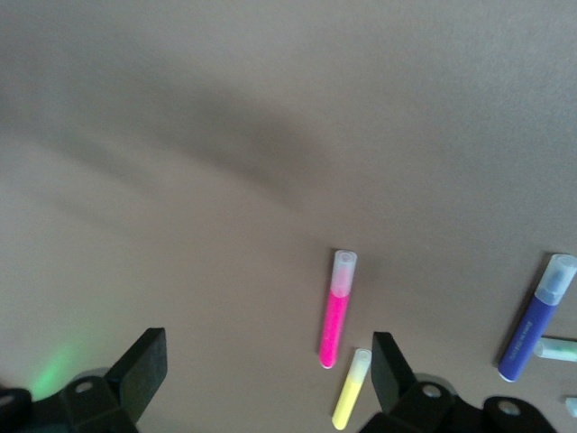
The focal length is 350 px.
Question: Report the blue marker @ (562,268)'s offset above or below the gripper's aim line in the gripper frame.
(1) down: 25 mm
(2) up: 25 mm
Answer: 2

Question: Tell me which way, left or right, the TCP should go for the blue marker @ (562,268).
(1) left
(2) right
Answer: 2

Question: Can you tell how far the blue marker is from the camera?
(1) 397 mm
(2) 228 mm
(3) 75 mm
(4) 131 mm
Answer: 2

